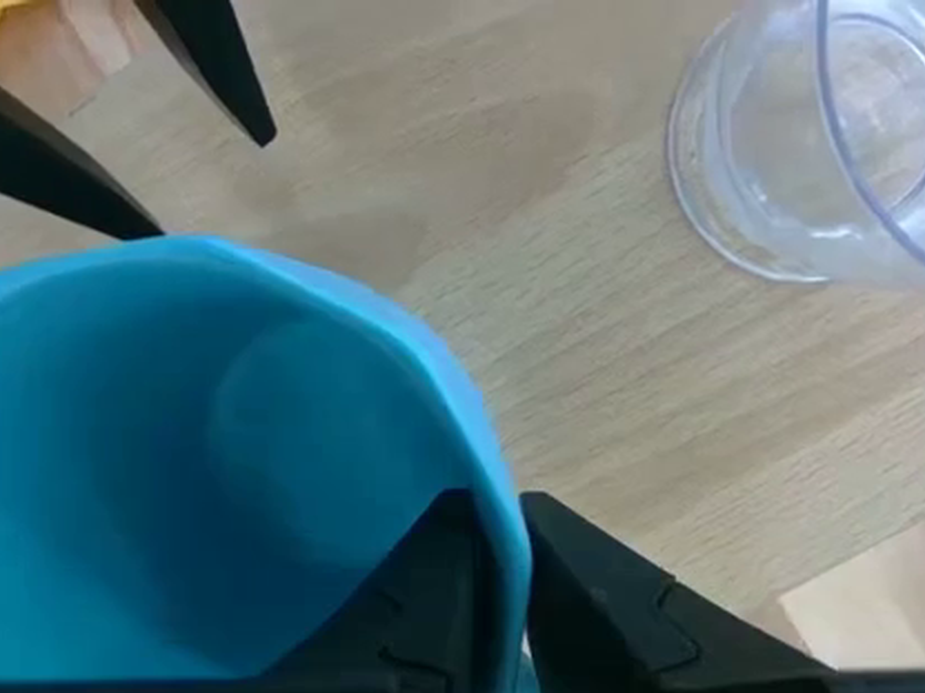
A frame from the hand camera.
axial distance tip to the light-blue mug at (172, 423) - 40mm.
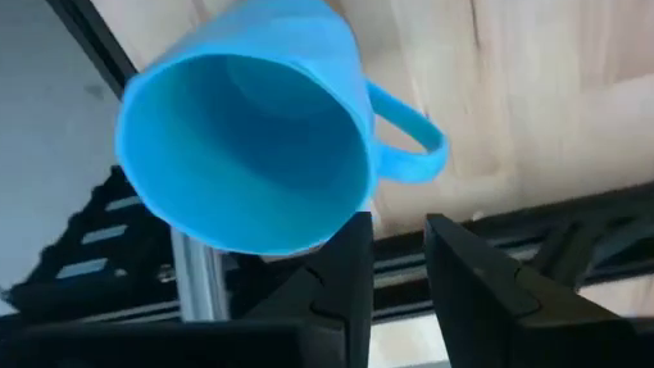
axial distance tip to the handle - 58mm.
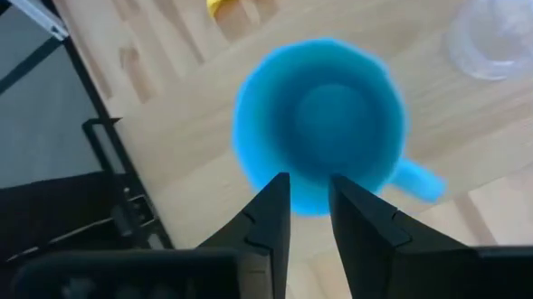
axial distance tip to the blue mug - 114mm.
